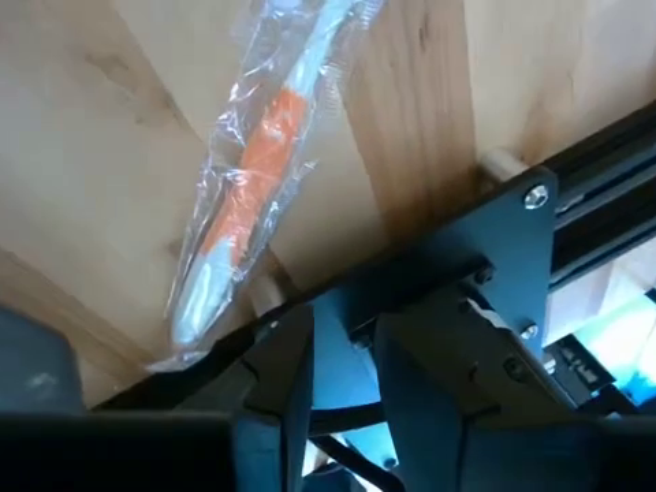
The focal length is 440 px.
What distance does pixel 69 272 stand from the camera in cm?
13.9

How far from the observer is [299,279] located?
184 mm

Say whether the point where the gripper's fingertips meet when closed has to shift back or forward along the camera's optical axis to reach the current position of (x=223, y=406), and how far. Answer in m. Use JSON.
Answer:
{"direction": "back", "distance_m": 0.051}

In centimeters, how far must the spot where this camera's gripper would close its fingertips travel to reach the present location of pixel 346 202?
6.6

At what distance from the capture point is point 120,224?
5.35 inches

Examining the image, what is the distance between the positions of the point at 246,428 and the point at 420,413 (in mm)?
50

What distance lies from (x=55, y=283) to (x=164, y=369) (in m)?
0.062

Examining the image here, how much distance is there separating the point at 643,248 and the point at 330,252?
219 millimetres

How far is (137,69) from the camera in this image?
0.109m

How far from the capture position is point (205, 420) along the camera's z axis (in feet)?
0.113

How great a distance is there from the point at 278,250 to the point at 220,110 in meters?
0.061

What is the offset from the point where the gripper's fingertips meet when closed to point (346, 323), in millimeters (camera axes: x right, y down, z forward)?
(2, 11, 63)

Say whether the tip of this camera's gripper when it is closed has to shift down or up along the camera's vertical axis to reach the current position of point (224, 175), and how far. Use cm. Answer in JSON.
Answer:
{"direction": "up", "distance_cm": 4.1}

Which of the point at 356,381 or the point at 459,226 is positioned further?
the point at 356,381

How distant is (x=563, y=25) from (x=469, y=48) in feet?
0.119

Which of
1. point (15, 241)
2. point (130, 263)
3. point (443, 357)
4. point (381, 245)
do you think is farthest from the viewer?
point (381, 245)

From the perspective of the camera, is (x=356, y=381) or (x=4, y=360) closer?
(x=4, y=360)

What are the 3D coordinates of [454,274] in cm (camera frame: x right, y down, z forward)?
(5.0, 1.1, 17.8)

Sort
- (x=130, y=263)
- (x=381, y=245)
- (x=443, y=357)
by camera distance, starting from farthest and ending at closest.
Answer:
(x=381, y=245)
(x=130, y=263)
(x=443, y=357)

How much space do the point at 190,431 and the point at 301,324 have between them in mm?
58

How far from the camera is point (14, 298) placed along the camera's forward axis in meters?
0.138

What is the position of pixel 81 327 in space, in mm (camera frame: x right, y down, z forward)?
(-90, 30, 156)

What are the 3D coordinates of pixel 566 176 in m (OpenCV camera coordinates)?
(0.096, -0.028, 0.184)

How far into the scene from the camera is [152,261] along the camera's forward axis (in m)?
0.149

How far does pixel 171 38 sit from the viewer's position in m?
0.108

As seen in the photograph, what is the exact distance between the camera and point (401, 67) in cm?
13.8

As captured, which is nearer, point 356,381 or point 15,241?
point 15,241
